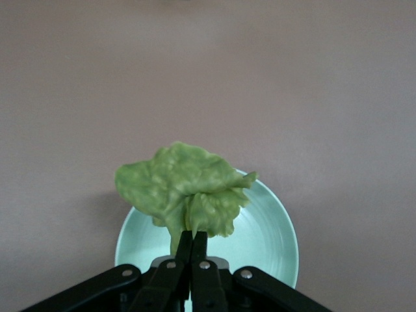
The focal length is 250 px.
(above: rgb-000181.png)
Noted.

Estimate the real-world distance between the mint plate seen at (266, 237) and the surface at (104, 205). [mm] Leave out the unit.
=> 187
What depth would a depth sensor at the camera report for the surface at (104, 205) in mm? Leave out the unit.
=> 279
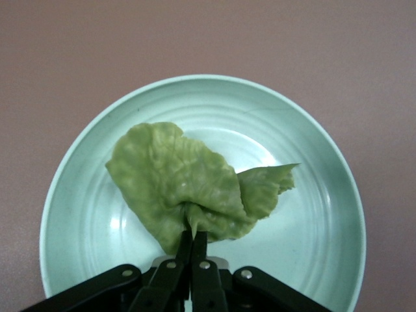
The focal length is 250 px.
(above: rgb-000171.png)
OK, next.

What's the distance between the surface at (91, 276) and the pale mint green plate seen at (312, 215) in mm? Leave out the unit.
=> 150
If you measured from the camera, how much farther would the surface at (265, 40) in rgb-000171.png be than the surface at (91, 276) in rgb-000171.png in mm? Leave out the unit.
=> 63
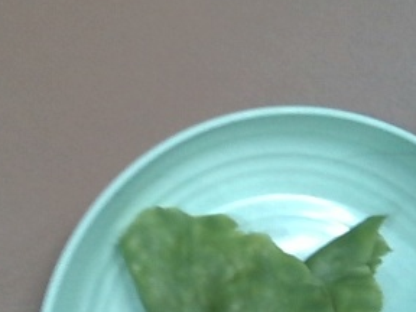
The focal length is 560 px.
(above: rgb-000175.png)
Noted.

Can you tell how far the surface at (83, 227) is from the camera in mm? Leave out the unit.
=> 205
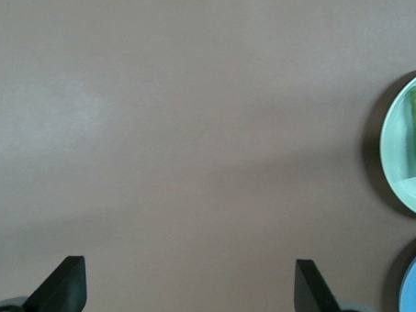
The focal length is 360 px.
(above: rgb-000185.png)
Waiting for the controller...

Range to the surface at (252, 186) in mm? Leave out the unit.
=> 449
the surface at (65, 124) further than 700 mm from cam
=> nope
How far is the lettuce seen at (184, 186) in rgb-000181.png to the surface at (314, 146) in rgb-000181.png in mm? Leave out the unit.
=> 238
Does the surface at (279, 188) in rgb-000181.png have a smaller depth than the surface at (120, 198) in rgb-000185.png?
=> yep
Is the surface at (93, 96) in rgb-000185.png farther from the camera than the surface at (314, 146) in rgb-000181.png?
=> yep
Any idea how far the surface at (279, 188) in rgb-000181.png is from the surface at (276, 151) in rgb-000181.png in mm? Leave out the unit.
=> 48
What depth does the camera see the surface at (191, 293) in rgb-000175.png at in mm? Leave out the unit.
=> 210
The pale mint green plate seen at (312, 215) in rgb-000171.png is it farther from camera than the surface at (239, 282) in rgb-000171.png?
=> yep
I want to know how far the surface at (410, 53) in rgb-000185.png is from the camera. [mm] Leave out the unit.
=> 430
